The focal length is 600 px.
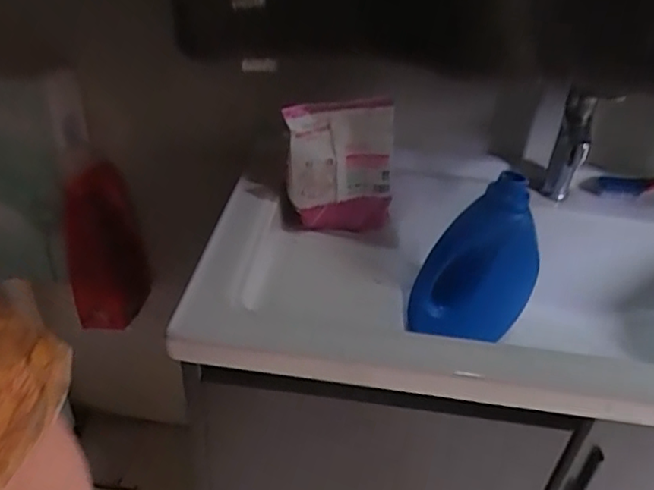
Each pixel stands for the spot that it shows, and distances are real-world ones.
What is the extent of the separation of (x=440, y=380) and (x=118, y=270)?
2.405ft

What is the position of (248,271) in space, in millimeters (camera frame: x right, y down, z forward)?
(-100, 34, 761)

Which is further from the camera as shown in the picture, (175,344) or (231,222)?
(231,222)

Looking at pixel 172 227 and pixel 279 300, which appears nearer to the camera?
pixel 279 300

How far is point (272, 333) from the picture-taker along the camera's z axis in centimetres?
66.5

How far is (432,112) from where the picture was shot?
0.979 m

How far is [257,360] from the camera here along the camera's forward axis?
2.106 feet

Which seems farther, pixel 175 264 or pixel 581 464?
pixel 175 264

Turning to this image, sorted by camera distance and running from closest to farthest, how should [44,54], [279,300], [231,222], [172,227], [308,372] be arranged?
[308,372] → [279,300] → [231,222] → [44,54] → [172,227]

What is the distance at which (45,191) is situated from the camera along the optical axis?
1061 mm

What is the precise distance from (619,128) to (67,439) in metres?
0.813

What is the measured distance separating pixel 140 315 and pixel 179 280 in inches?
4.31

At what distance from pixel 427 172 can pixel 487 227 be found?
10.15 inches

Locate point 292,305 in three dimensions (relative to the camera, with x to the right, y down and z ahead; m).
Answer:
(-0.041, 0.073, 0.724)

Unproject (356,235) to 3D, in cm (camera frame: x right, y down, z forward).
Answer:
(4.6, -1.5, 93.4)

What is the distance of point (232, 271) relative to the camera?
0.737m

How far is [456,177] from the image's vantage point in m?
1.013

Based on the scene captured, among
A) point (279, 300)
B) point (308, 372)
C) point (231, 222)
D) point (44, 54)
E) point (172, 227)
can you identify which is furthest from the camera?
point (172, 227)

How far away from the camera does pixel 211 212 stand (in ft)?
3.512

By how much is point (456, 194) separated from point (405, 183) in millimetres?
94

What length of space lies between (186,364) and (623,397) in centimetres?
47.0

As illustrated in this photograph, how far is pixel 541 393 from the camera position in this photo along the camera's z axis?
62.9 centimetres

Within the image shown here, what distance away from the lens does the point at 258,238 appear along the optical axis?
84.0 cm
